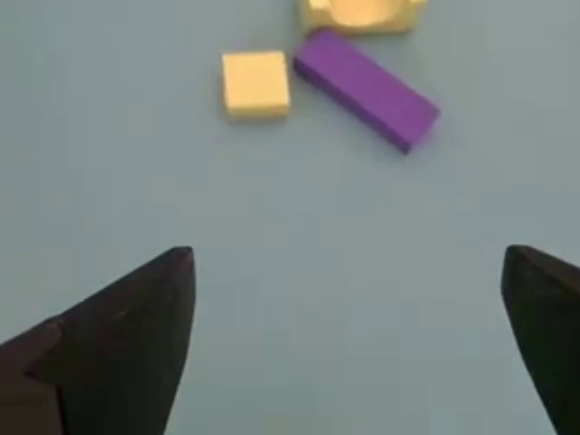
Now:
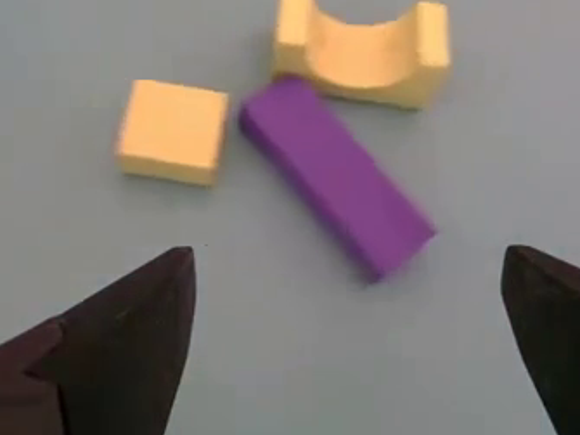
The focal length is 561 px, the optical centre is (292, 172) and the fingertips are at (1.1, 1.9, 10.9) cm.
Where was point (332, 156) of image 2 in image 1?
[362, 77]
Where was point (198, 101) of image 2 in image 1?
[267, 60]
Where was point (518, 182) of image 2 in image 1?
[490, 66]
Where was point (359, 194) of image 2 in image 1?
[385, 99]
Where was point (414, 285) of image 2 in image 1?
[432, 150]
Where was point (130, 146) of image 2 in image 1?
[232, 101]
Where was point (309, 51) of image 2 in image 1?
[332, 10]
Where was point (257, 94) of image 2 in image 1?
[301, 45]
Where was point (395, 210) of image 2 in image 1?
[410, 103]
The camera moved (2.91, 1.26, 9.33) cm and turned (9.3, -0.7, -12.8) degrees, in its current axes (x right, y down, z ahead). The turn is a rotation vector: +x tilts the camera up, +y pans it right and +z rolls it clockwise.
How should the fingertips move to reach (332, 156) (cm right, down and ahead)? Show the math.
Match in image 1: (362, 77)
Lens distortion: small
With the camera's turn undone = (362, 77) rotated by (-9.3, 0.7, 12.8) degrees = (377, 186)
Disparity in x = 377 − 332 = 45 px
Pixels from centre = 377 − 292 = 85 px
Depth = (focal length × move right − pixels from centre × move ahead) / disparity = (561 × 2.91 − 85 × 9.33) / 45 = (1632.51 − 793.05) / 45 = 839.46 / 45 = 18.7 cm
Right of the camera = (x − centre x) × depth / focal length = (332 − 292) × 18.7 / 561 = 1.3 cm
Down from the camera = (y − centre y) × depth / focal length = (156 − 172) × 18.7 / 561 = -0.5 cm
From the fingertips = (right, down, depth) − fingertips = (1.3, -0.5, 18.7) − (1.1, 1.9, 10.9) = (0.2, -2.4, 7.8) cm
Would the fingertips close on that exact spot? no
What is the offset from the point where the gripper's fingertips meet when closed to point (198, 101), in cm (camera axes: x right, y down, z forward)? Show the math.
Match in image 1: (267, 60)
Lens distortion: small
With the camera's turn undone = (267, 60) rotated by (-9.3, 0.7, 12.8) degrees = (289, 150)
Disparity in x = 289 − 198 = 91 px
Pixels from centre = 289 − 292 = -3 px
Depth = (focal length × move right − pixels from centre × move ahead) / disparity = (561 × 2.91 − (-3) × 9.33) / 91 = (1632.51 − (-27.99)) / 91 = 1660.5 / 91 = 18.2 cm
Right of the camera = (x − centre x) × depth / focal length = (198 − 292) × 18.2 / 561 = -3.0 cm
Down from the camera = (y − centre y) × depth / focal length = (101 − 172) × 18.2 / 561 = -2.3 cm
From the fingertips = (right, down, depth) − fingertips = (-3.0, -2.3, 18.2) − (1.1, 1.9, 10.9) = (-4.1, -4.2, 7.3) cm
Would the fingertips close on that exact spot? no
